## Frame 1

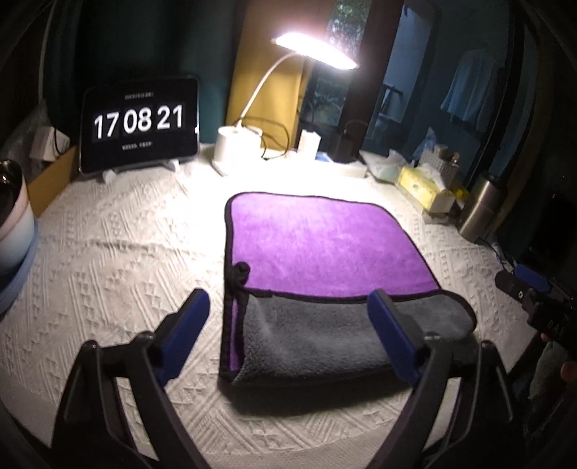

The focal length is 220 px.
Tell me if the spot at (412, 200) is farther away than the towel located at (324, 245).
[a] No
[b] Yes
b
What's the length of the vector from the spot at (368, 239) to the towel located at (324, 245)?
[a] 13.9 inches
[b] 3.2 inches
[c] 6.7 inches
b
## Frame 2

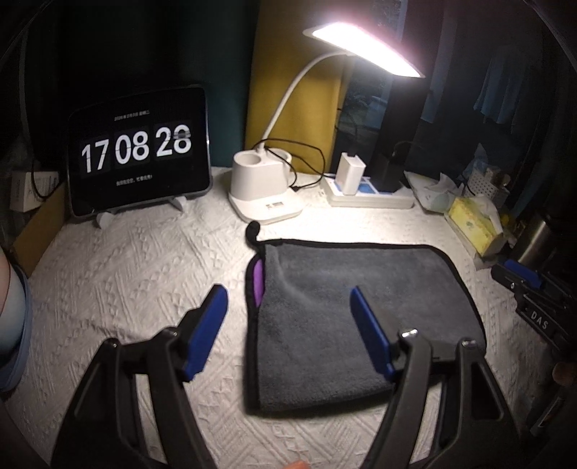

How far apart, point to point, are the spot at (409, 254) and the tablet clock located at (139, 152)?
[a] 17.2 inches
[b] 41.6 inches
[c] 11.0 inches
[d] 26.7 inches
a
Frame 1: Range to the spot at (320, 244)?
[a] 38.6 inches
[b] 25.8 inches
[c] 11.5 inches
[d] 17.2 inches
c
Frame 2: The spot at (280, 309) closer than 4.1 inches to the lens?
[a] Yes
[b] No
b
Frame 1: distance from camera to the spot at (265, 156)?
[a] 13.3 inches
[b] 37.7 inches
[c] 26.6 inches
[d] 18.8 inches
d
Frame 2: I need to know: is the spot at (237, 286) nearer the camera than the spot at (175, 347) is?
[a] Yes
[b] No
b
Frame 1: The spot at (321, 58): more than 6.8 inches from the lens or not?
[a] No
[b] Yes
b
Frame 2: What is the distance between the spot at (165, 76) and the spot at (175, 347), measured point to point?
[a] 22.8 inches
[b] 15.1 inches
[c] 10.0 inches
b
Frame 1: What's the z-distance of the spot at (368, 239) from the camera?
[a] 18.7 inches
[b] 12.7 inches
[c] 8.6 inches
b
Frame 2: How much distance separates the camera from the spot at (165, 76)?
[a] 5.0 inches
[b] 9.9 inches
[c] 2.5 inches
b
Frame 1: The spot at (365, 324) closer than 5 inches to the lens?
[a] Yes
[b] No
b
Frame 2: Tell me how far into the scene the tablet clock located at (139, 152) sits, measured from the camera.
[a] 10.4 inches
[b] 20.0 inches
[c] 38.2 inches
a
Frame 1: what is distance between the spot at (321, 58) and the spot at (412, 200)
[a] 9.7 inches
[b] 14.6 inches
b
